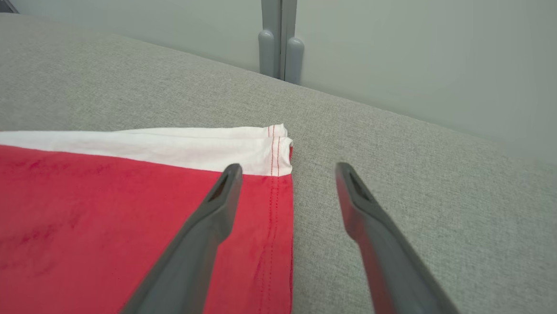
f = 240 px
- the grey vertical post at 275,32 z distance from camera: 21 in
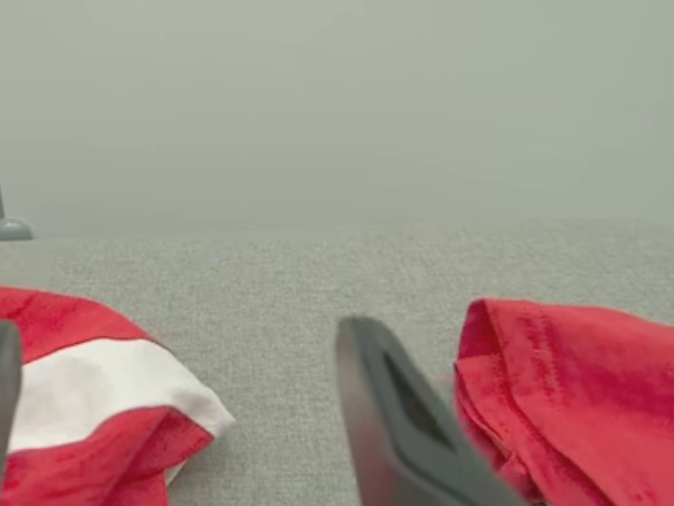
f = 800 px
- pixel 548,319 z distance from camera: 12 in
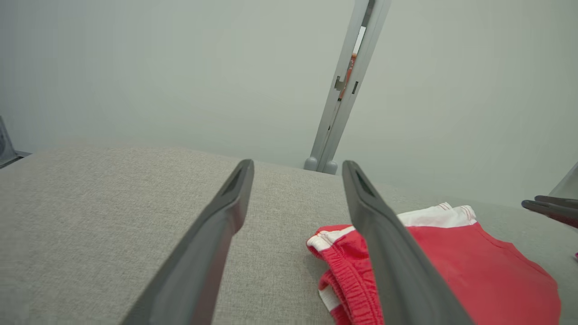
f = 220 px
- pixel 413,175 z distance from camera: 30 in
